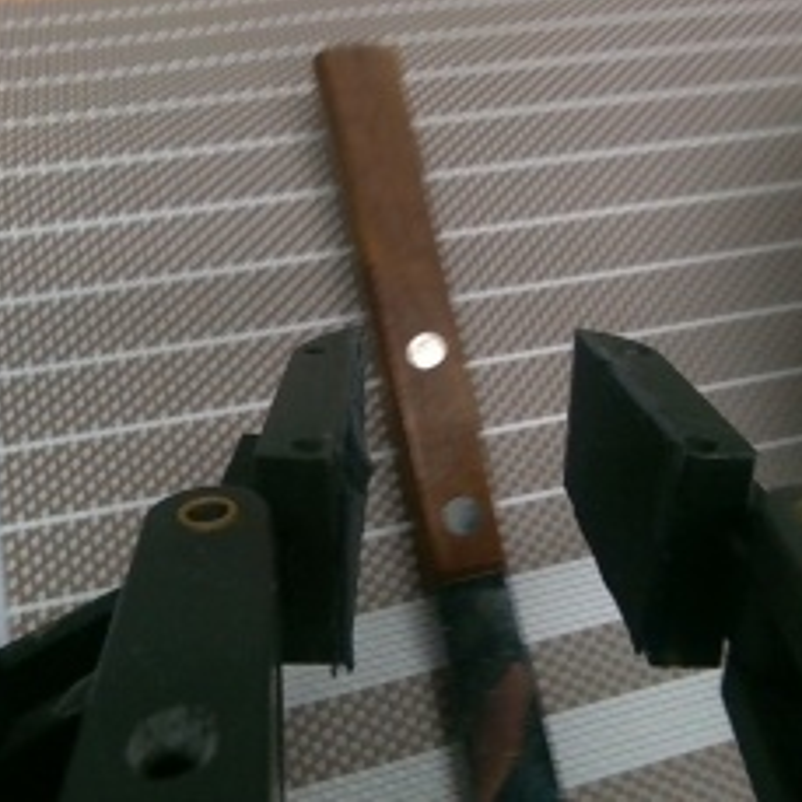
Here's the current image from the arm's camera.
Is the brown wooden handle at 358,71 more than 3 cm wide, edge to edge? No.
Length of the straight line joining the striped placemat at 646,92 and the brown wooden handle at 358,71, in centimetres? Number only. 6.5
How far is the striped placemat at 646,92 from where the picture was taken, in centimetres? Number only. 16.4
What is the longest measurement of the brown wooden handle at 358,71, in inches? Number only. 3.9
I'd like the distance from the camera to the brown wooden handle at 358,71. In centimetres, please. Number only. 14.4
